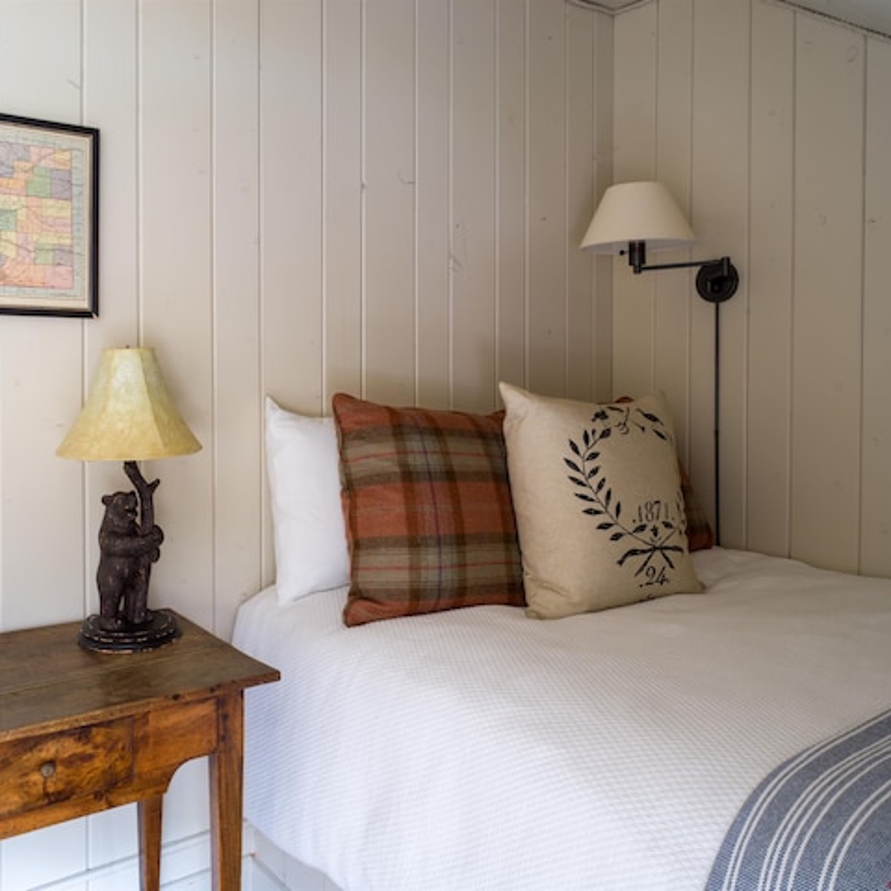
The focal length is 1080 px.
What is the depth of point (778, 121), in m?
2.61
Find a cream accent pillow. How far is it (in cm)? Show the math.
Location: (596, 502)
Edges: (565, 400), (626, 604)
Apparent span = √((626 - 565)² + (604 - 400)²) = 213 px
True span ≈ 42.0 cm
Depth = focal length · true span / apparent span = 1080 · 42.0 / 213 = 213.0 cm
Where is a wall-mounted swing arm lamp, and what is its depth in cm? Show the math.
Location: (663, 231)
Edges: (630, 182), (719, 542)
Apparent span = √((719 - 630)² + (542 - 182)²) = 371 px
True span ≈ 88.9 cm
Depth = focal length · true span / apparent span = 1080 · 88.9 / 371 = 258.8 cm
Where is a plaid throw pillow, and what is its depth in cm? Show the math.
Location: (426, 511)
Edges: (396, 409), (451, 607)
Apparent span = √((451 - 396)² + (607 - 409)²) = 205 px
True span ≈ 40.4 cm
Depth = focal length · true span / apparent span = 1080 · 40.4 / 205 = 212.8 cm
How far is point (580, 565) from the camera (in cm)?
207.1
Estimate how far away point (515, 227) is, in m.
2.79
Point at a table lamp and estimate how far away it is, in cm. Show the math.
Location: (129, 518)
Edges: (125, 652), (129, 348)
Apparent span = √((129 - 125)² + (652 - 348)²) = 304 px
True span ≈ 54.8 cm
Depth = focal length · true span / apparent span = 1080 · 54.8 / 304 = 194.7 cm
